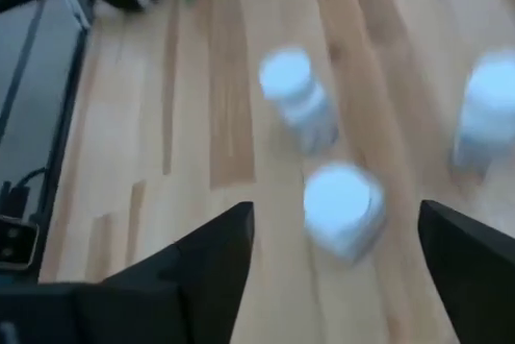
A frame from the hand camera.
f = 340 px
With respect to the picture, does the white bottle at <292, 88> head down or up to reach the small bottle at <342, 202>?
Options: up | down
down
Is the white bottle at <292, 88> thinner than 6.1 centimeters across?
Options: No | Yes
Yes
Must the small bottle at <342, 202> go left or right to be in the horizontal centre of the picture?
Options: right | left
left
